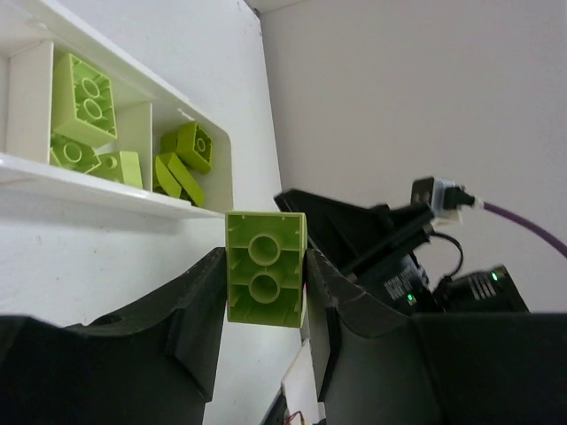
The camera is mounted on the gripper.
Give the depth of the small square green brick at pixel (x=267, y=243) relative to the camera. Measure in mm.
140 mm.
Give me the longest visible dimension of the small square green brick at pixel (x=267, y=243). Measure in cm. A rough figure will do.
4 cm.
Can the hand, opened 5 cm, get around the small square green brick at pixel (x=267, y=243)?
Yes.
